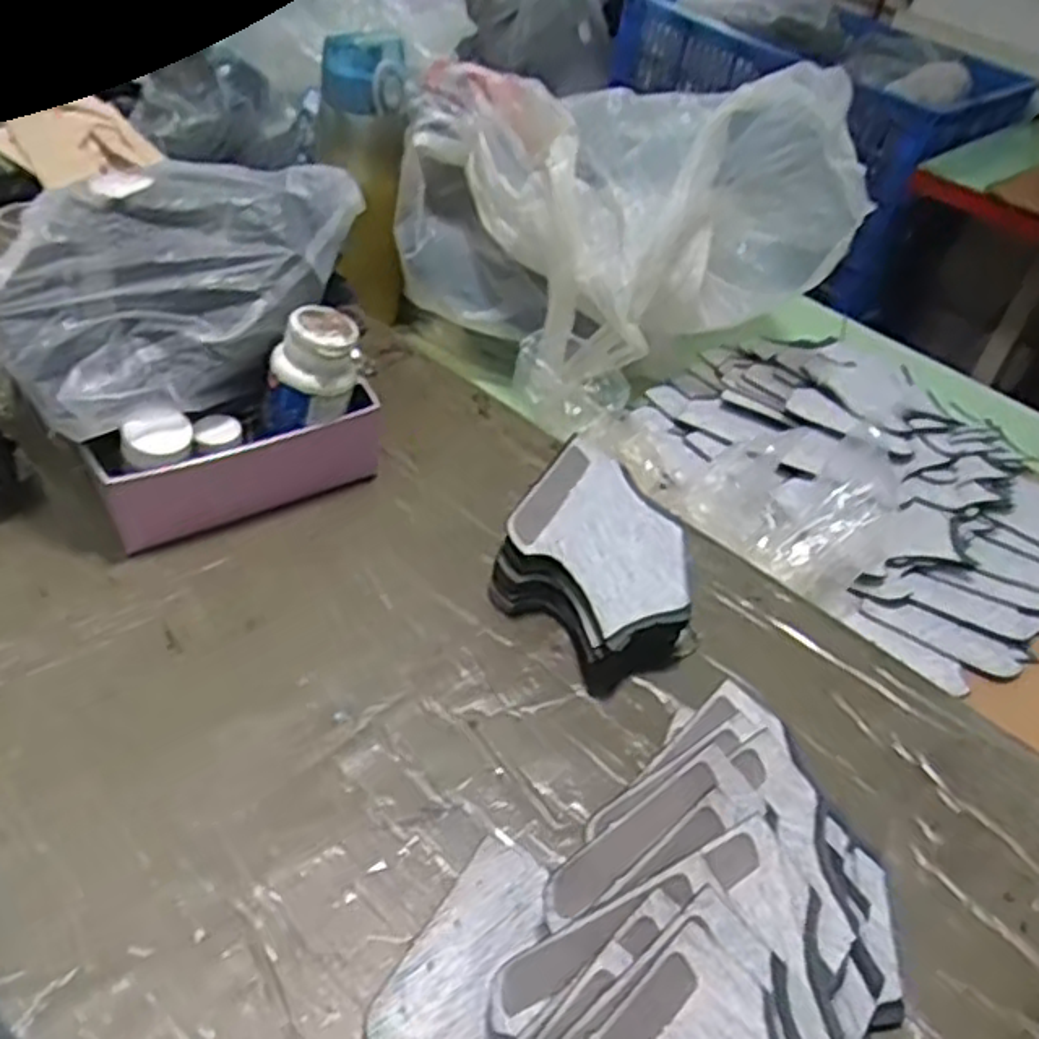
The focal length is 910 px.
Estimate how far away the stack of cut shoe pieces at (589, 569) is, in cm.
54.0
